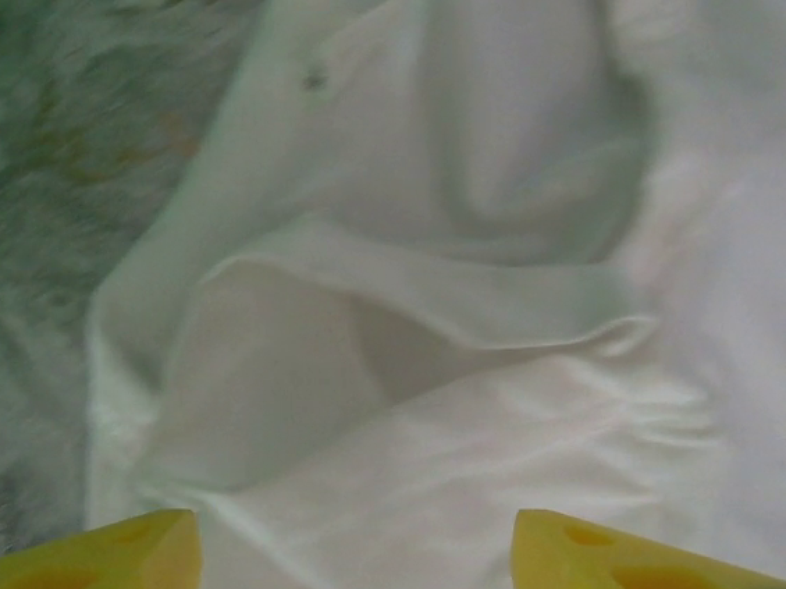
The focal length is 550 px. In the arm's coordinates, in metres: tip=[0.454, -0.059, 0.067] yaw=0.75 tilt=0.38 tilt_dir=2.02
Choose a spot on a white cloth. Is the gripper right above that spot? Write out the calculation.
White cloth: pixel (379, 337)
Where the gripper would land: (338, 474)
Error right in the picture ≈ 0.010 m
Error up in the picture ≈ 0.031 m
Picture right, in the arm's axes = (cos(yaw), sin(yaw)) = (cos(0.75), sin(0.75)) = (0.732, 0.682)
Picture up, in the arm's axes = (-sin(yaw), cos(yaw)) = (-0.682, 0.732)
Move = error right · picture right + error up · picture up = 0.010 · (0.732, 0.682) + 0.031 · (-0.682, 0.732) = (-0.014, 0.030) m
Goal = tip + move = (0.454, -0.059) + (-0.014, 0.030) = (0.440, -0.029) m
Length of the move = √((-0.014)² + 0.030²) = 0.033 m
Lined up (within 0.02 m)? 0.033 ≥ 0.02, so no
